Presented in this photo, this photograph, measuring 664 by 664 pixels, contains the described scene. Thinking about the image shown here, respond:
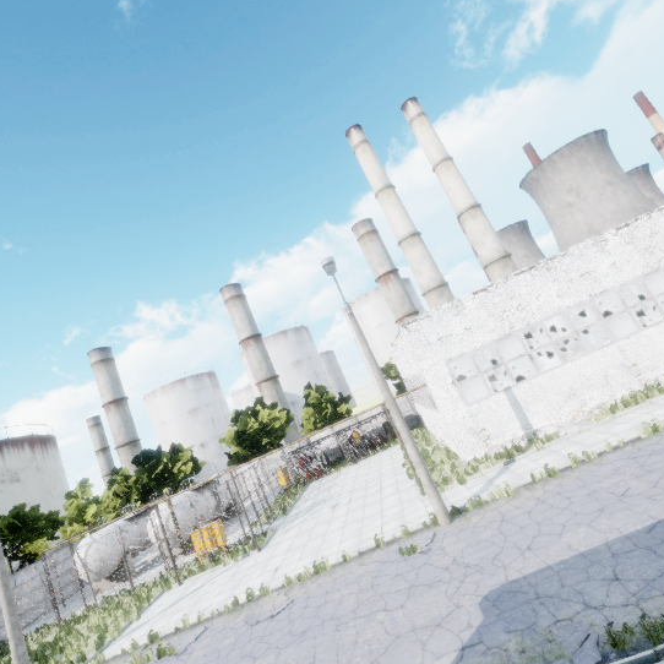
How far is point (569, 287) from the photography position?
2041 centimetres

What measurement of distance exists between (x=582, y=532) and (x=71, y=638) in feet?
79.3

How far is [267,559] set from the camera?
19586 millimetres

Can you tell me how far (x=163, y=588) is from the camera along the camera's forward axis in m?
22.1

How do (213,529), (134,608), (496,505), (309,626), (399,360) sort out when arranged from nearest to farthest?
(309,626) → (496,505) → (134,608) → (213,529) → (399,360)

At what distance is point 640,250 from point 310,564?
2192 cm

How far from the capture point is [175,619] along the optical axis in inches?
667

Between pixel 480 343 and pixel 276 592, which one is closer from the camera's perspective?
pixel 276 592

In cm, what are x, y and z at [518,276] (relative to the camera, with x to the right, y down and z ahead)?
(984, -298, 2078)

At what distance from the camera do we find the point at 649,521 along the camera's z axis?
9633 mm

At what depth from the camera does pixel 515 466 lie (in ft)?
56.9

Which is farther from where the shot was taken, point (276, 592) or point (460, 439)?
point (460, 439)

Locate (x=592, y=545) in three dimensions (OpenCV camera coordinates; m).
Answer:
(6.23, 5.11, 9.67)

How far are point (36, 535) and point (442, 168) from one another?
52.4 metres

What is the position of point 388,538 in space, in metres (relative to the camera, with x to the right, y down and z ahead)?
(2.16, 7.86, 15.25)

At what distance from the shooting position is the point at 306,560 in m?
17.1

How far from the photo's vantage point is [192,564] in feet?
78.1

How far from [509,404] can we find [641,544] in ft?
37.0

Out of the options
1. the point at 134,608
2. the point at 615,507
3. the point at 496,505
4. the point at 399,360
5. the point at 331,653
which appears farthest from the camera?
the point at 399,360

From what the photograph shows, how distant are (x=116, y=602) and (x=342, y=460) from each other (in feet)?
70.6

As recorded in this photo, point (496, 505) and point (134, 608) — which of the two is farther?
point (134, 608)

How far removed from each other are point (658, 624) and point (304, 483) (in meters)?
32.0

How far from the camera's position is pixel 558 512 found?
11.9 metres
